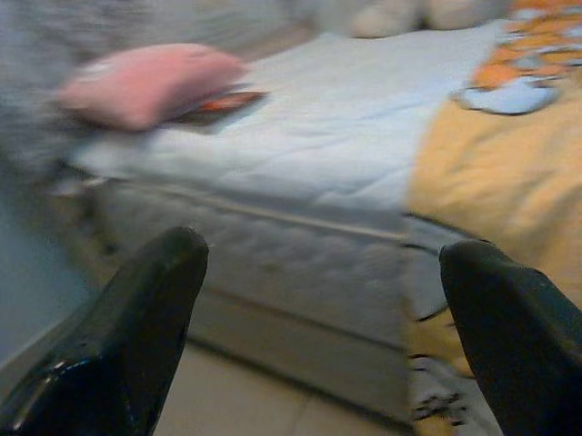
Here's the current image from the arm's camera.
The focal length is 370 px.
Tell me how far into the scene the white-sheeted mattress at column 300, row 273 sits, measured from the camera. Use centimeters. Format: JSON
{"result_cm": 60.0}
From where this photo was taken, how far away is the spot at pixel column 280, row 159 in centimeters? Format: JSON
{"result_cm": 58.7}
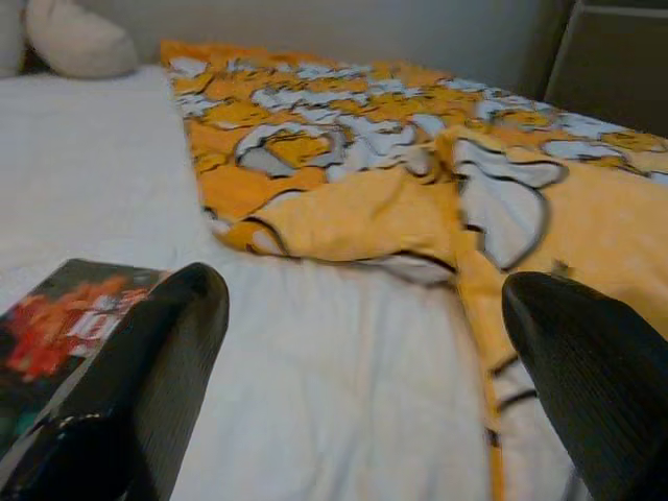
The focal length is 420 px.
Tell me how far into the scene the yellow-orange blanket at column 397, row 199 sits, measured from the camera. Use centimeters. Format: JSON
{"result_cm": 42.7}
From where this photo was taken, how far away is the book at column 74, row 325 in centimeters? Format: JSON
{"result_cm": 30.1}
